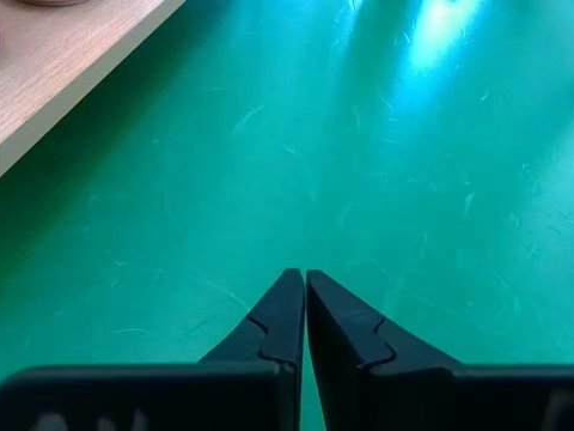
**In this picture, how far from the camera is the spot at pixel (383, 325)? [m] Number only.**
0.072

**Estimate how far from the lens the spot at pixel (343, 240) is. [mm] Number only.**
189

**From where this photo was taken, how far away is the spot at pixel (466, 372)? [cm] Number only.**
3.6

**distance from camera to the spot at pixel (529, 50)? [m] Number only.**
0.364

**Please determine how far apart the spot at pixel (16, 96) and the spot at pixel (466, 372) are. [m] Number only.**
0.181

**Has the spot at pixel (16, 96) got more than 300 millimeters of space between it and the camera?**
No

